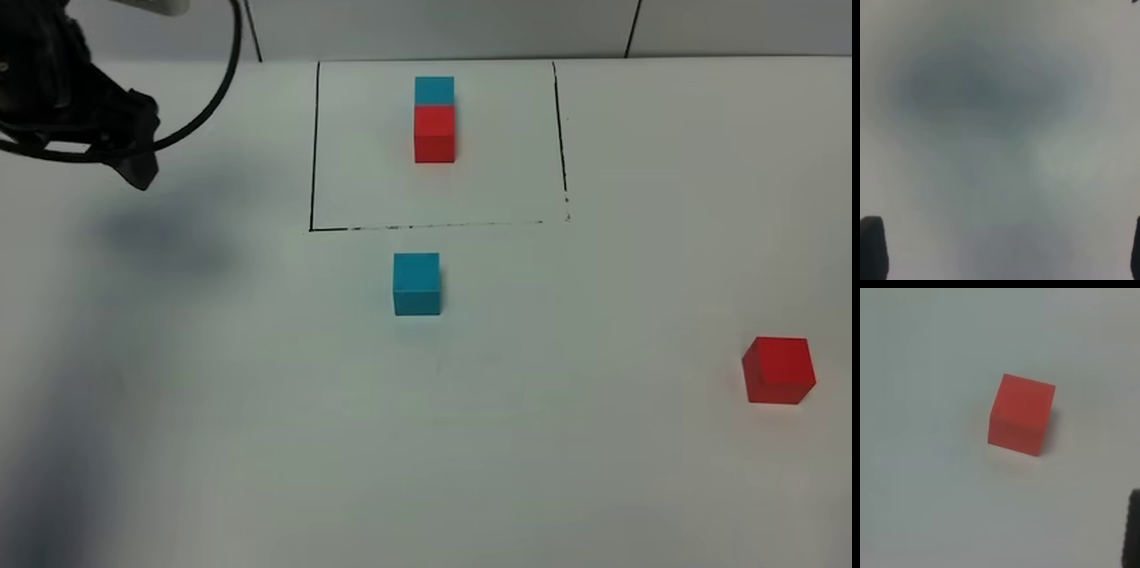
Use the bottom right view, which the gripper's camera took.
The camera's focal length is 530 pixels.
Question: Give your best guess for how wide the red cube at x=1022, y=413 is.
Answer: 4.0 centimeters

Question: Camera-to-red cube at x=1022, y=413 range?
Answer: 37.3 centimeters

